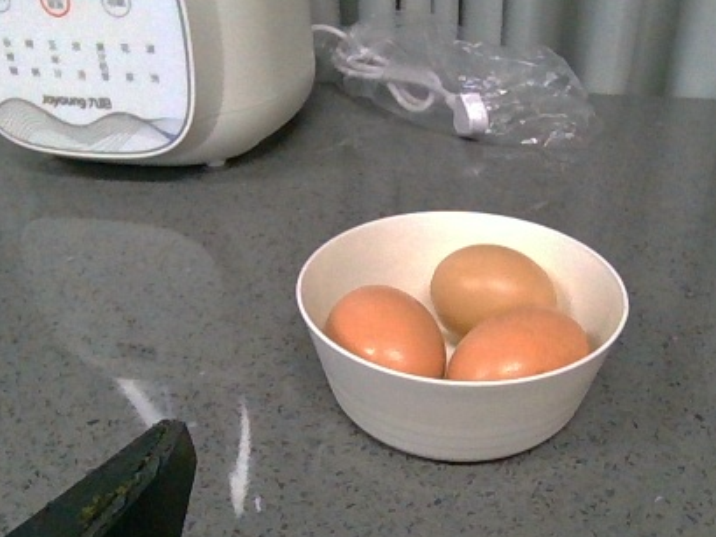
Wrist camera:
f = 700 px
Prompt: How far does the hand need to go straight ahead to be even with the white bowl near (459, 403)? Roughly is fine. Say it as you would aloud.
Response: eighty-eight millimetres

